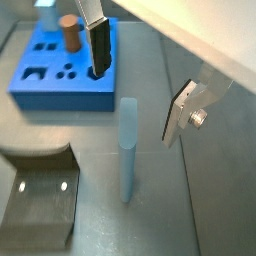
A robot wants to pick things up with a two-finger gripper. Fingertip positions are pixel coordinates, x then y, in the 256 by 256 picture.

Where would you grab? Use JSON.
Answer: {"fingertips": [[110, 139], [143, 141]]}

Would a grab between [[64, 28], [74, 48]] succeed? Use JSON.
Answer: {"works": true}

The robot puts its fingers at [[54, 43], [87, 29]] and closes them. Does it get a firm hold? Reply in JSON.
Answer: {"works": true}

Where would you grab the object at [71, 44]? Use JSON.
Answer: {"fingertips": [[59, 40], [84, 33]]}

